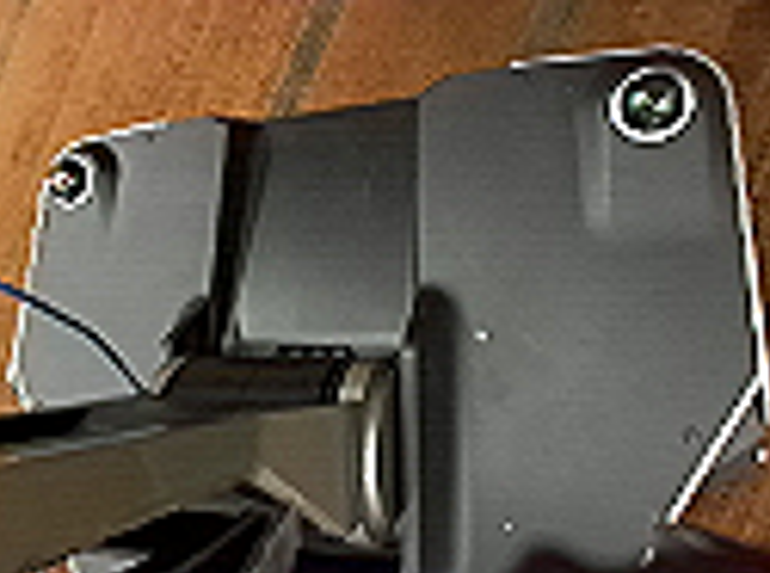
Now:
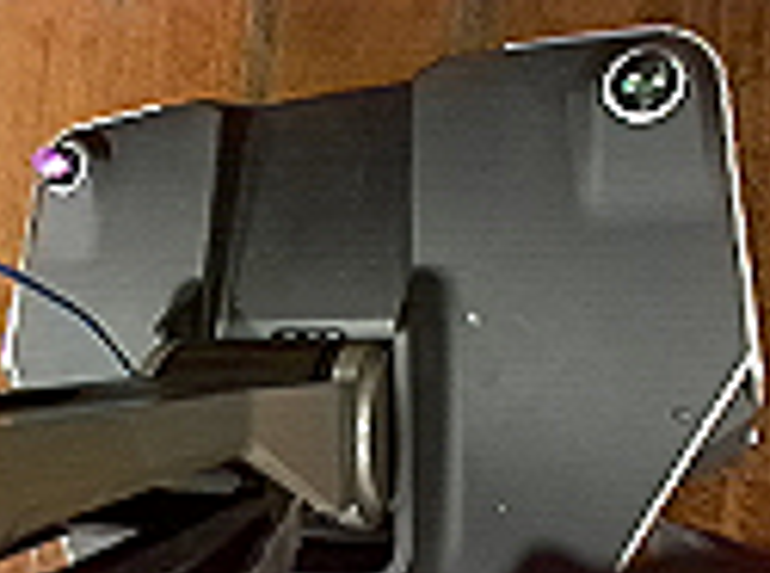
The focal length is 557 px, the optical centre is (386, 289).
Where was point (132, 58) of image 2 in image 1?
out of view
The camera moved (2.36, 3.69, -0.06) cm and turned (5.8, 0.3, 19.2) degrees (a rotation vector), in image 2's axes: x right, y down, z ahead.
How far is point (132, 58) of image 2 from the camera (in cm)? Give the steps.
In image 1: out of view, so can't triangulate
Depth ≈ 90.0 cm
